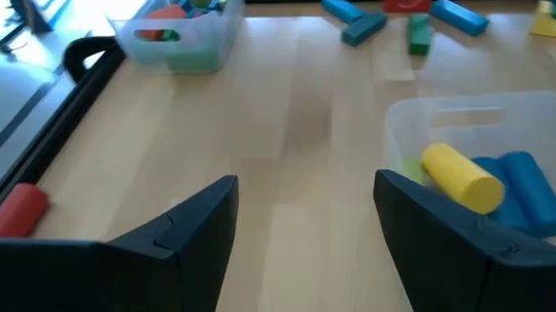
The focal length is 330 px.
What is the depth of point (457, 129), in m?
0.270
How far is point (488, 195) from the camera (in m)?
0.221
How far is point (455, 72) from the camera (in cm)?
38.5
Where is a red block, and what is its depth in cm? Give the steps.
Location: (12, 220)
Edges: (0, 206), (31, 230)
Apparent span = √((31 - 0)² + (230 - 206)²) = 39 px
True span ≈ 3.3 cm
Distance = focal length × true span / apparent span = 330 × 3.3 / 39 = 27.9 cm
